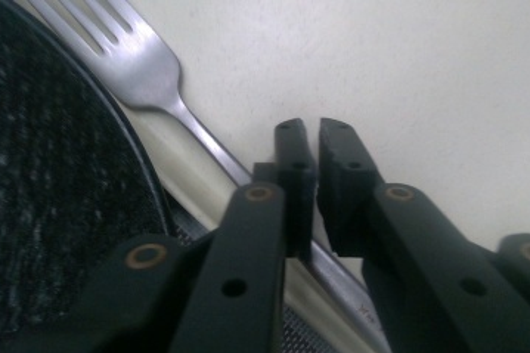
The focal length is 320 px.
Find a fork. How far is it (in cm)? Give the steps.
Pixel: (133, 65)
Edges: (125, 104), (175, 58)
Apparent size = √((175 - 125)² + (104 - 58)²) = 68 px
Actual size ≈ 2.2 cm
Depth = focal length · actual size / apparent size = 320 · 2.2 / 68 = 10.4 cm
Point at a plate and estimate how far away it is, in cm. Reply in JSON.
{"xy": [71, 192], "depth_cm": 9.0}
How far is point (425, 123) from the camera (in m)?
0.12
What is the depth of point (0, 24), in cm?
8.4
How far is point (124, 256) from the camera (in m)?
0.06
